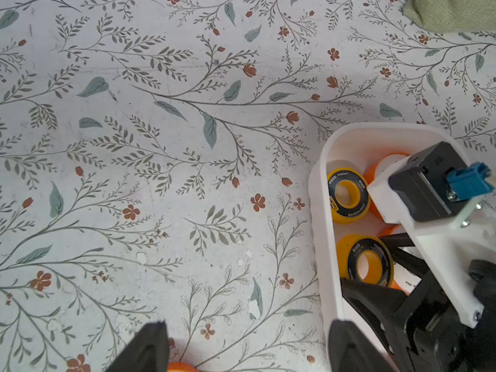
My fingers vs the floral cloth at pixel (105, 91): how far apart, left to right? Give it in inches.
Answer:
Close to 6.2in left.
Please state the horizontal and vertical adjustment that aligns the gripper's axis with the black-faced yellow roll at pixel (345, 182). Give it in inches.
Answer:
Move the gripper 3.7in right and 2.6in down.
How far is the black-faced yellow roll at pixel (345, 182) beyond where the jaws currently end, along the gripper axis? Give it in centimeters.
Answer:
21.3cm ahead.
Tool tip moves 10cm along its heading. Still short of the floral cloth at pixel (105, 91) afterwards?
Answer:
yes
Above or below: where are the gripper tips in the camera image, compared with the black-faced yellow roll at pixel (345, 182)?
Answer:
In the camera image, the gripper tips are below the black-faced yellow roll at pixel (345, 182).
